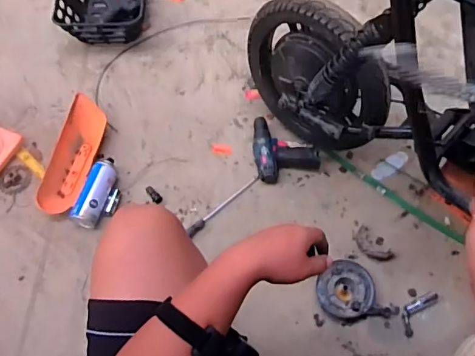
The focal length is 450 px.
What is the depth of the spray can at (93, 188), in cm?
113.4
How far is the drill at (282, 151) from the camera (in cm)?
119.8
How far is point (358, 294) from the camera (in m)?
1.000
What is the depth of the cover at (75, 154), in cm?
119.4
